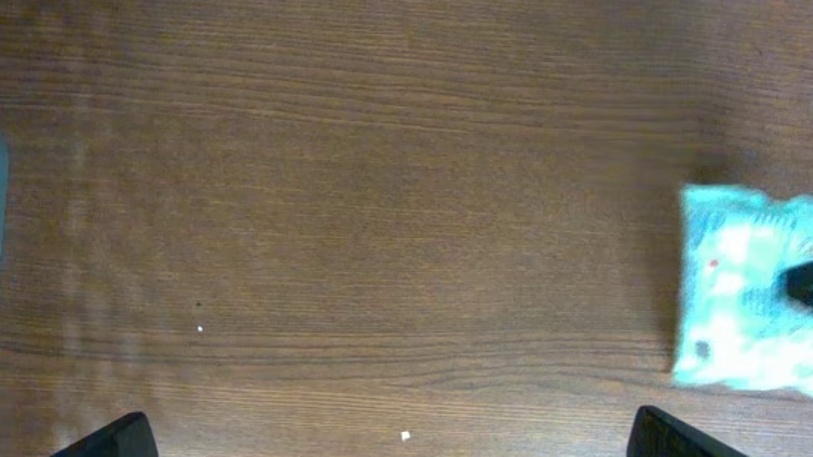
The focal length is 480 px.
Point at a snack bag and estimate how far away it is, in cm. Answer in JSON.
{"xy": [754, 339], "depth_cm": 30.8}
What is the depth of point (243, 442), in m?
0.319
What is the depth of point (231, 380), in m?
0.318
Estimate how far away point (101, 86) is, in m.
0.313
